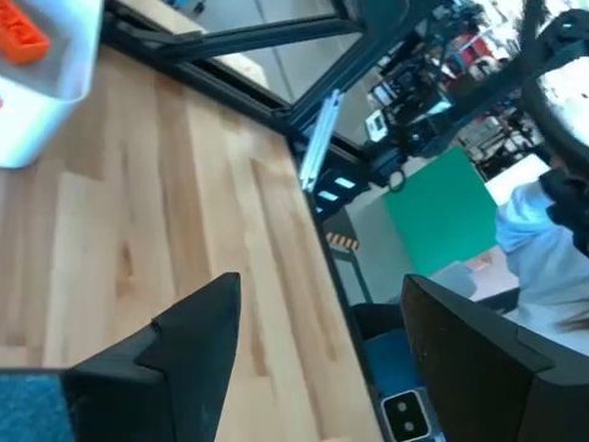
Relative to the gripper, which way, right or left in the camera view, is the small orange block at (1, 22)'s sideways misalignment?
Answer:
left
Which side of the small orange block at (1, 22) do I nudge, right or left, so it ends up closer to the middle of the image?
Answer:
left
